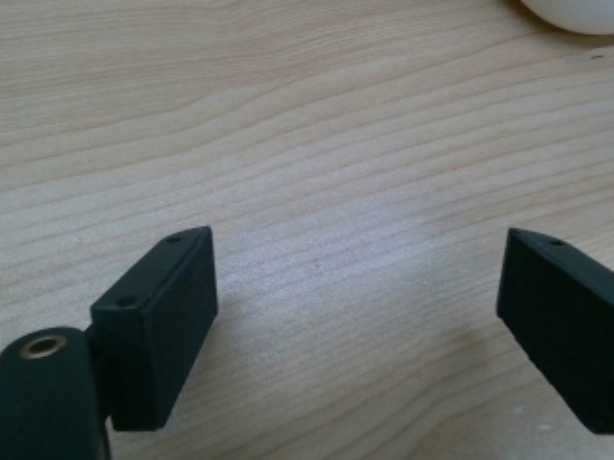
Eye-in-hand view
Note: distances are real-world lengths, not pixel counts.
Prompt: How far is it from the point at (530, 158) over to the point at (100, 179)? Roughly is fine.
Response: About 14 centimetres, straight-line.

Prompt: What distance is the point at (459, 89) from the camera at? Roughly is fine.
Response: About 15 centimetres from the camera.

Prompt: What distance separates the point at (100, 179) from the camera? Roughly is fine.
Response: Estimated at 13 centimetres.

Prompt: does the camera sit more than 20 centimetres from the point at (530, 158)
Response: No.

